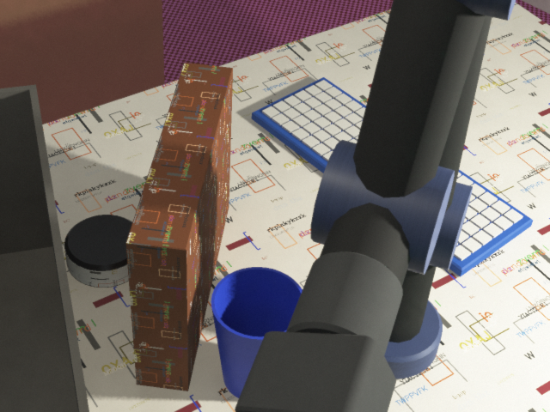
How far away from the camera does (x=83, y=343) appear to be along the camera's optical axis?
98.4 cm

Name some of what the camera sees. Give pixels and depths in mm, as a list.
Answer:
- can [99, 251]: 1030 mm

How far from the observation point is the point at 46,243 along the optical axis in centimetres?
107.0

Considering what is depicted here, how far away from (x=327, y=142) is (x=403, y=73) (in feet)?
1.923

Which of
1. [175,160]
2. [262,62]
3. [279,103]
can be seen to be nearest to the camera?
[175,160]

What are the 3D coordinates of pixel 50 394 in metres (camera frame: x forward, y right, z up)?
(0.933, -0.217, -0.182)

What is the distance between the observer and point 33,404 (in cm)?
92.4

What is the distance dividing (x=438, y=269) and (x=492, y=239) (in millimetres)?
77

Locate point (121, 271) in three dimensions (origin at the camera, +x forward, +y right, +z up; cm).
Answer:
(102.6, -16.3, -7.0)

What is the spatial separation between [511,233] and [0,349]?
0.580 m

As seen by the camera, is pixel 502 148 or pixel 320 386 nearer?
pixel 320 386

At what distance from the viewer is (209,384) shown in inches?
37.60

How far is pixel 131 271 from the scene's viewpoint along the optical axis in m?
0.836

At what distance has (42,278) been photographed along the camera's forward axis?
104.0 centimetres

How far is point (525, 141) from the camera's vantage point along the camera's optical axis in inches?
49.71

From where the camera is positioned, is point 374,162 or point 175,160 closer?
point 374,162

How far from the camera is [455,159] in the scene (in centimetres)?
76.8

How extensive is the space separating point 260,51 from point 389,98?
95.13 inches
